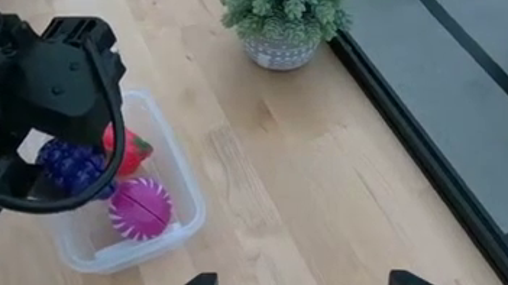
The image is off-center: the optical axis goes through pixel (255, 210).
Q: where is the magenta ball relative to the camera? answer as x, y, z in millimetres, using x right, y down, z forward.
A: (-98, -9, 397)
